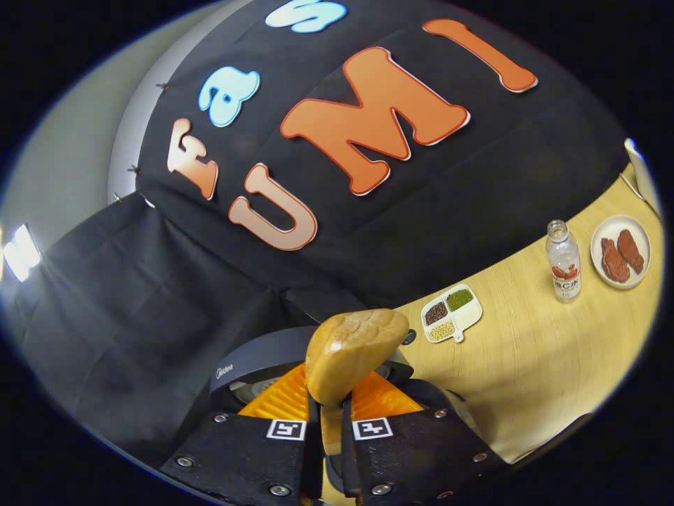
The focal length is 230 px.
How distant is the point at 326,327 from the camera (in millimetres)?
86

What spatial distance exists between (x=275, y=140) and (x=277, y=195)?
0.590ft

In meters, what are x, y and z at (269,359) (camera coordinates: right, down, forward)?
(-0.048, 0.087, 0.141)

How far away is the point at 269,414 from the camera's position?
7.1cm

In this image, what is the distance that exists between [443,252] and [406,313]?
24.5 centimetres

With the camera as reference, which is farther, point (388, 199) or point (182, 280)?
point (182, 280)

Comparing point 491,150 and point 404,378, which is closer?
point 404,378

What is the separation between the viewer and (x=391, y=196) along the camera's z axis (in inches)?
20.95

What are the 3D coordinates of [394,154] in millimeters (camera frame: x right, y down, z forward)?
(134, -255, 460)

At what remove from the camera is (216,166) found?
58.7 centimetres

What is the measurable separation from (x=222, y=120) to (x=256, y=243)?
0.48m

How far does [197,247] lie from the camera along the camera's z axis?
0.79 m

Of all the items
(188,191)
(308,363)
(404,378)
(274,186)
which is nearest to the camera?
(308,363)

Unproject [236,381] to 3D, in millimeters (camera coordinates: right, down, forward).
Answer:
(-83, 124, 149)

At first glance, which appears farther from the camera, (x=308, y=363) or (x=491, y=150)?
(x=491, y=150)

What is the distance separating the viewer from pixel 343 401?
0.287 ft

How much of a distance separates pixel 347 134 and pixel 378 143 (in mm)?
75

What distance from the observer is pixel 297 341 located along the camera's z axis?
15.4cm

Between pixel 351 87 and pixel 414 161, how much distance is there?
0.24 m

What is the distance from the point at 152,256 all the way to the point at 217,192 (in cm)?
45.7

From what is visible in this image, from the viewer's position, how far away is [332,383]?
0.269 ft

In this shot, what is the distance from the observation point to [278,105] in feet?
1.43

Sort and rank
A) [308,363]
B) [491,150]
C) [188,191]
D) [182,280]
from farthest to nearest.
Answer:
1. [182,280]
2. [188,191]
3. [491,150]
4. [308,363]
